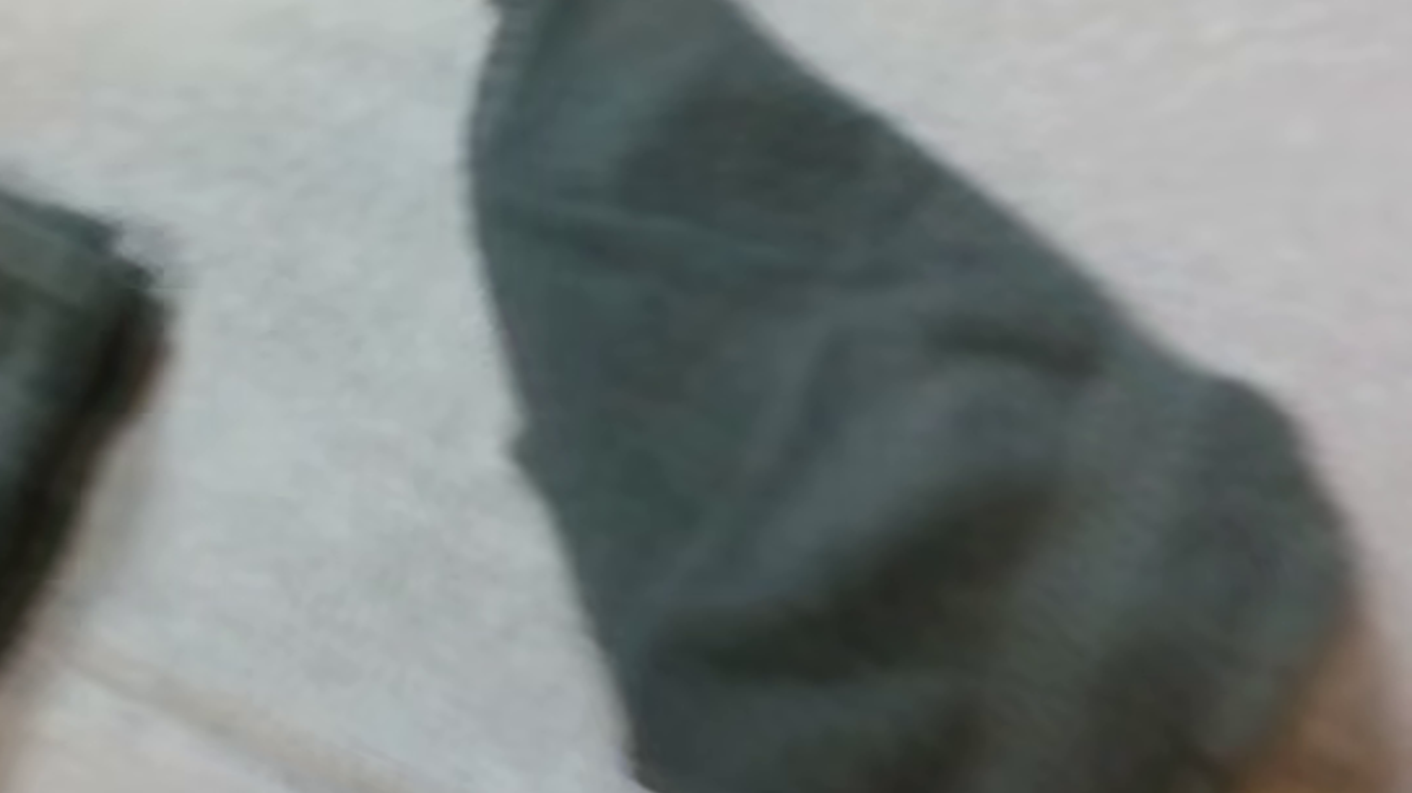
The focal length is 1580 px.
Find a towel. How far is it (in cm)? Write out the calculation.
Position in the image: (867, 513)
Edge pixels: (645, 785), (1048, 246)
Apparent size = √((1048 - 645)² + (785 - 246)²) = 673 px
Actual size ≈ 17.5 cm
Distance from the camera = focal length × actual size / apparent size = 1580 × 17.5 / 673 = 41.1 cm
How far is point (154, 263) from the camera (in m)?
0.53
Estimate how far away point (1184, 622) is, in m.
0.39
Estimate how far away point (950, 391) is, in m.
0.40
